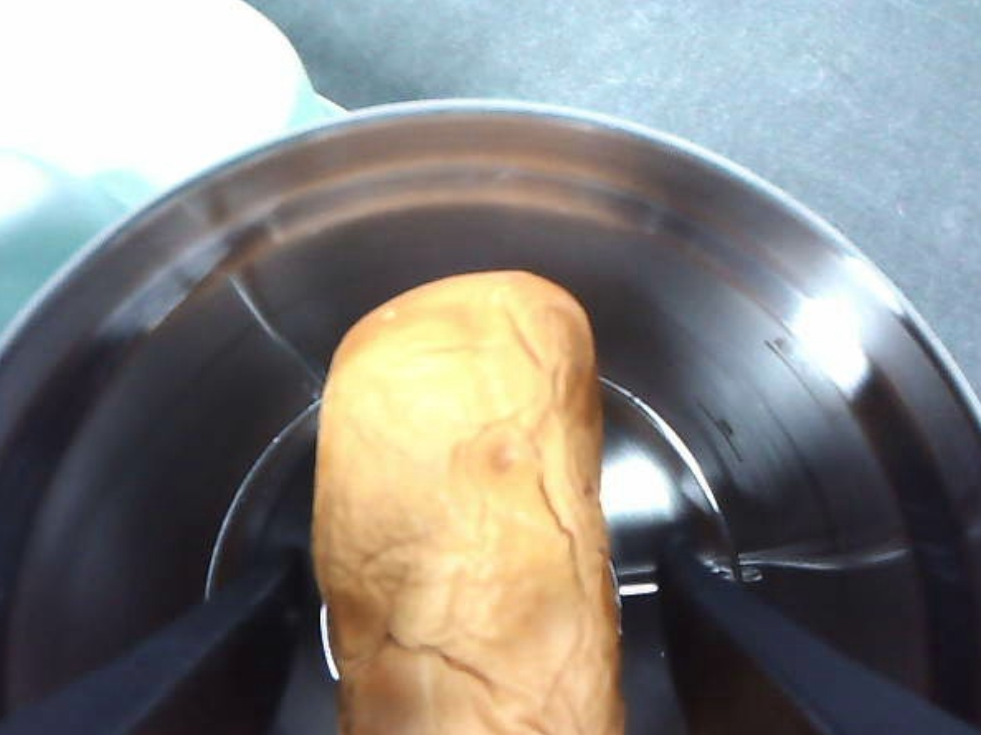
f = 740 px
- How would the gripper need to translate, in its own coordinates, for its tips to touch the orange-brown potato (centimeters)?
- Left: 0.3cm, up: 2.2cm, back: 2.2cm.
